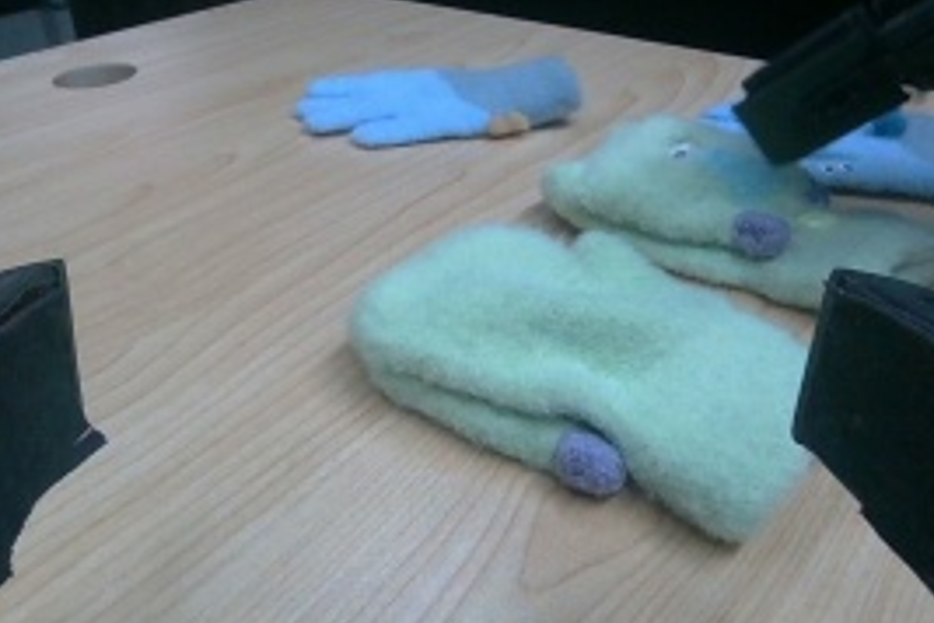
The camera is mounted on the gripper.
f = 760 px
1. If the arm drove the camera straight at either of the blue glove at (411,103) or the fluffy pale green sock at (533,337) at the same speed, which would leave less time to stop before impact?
the fluffy pale green sock
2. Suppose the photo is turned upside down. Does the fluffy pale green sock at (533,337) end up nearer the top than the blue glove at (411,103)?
yes
